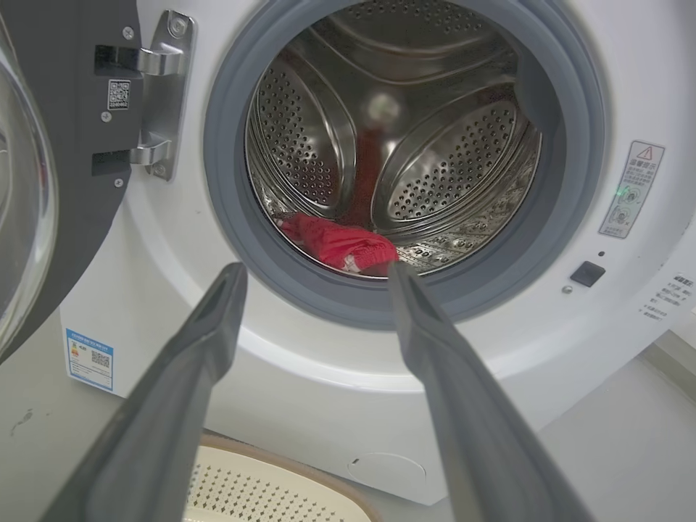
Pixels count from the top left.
### Depth ordering question: pixel column 396, row 446 in front of pixel column 275, row 117 relative to the camera? Yes or no?
Yes.

### how far away is pixel column 25, row 416 from the camera in this shot
18.3 inches.

### Distance from pixel column 396, row 446 to pixel column 275, row 117?
22.9 inches.

### Estimate how far pixel column 266, row 27 lies from pixel column 663, row 289 in the physical scene.
15.7 inches.

### the camera and pixel column 663, row 289 more than 8 inches apart? Yes or no?
Yes.

### What's the depth to pixel column 310, row 461?
21.3 inches.

